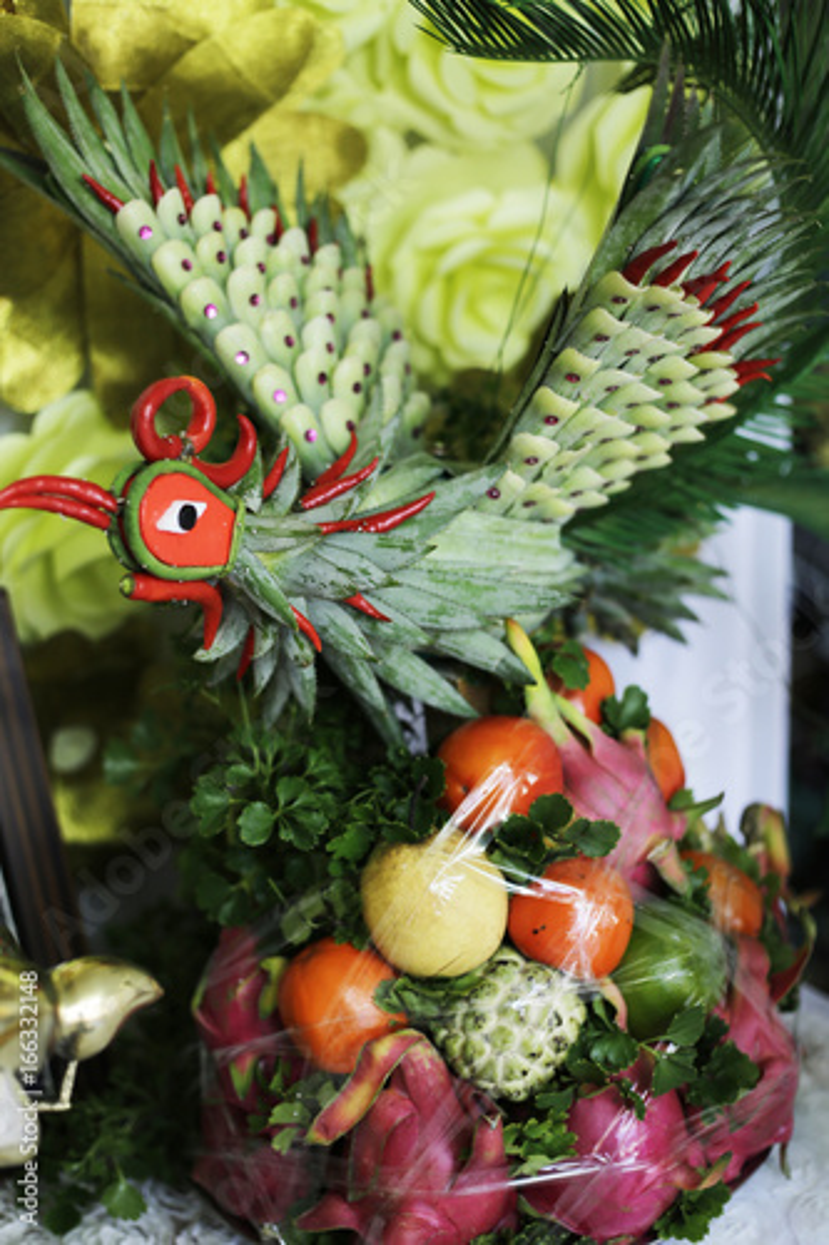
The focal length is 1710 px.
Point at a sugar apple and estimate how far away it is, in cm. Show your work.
Pixel: (511, 1027)
Edge pixels: (459, 1074), (566, 977)
Apparent span = sqrt((566 - 459)^2 + (1074 - 977)^2) = 144 px
Real span ≈ 7.5 cm
Depth = focal length * real span / apparent span = 1710 * 7.5 / 144 = 89.1 cm
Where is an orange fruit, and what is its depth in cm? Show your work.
Pixel: (334, 1002)
Edge pixels: (332, 939), (337, 1071)
Apparent span = sqrt((337 - 332)^2 + (1071 - 939)^2) = 132 px
Real span ≈ 7.0 cm
Depth = focal length * real span / apparent span = 1710 * 7.0 / 132 = 90.7 cm
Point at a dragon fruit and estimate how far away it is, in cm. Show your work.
Pixel: (603, 773)
Edge pixels: (509, 623), (653, 880)
Apparent span = sqrt((653 - 509)^2 + (880 - 623)^2) = 295 px
Real span ≈ 16.6 cm
Depth = focal length * real span / apparent span = 1710 * 16.6 / 295 = 96.2 cm
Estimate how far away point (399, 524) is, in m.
0.947
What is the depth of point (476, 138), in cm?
114.2
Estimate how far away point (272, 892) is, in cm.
97.4
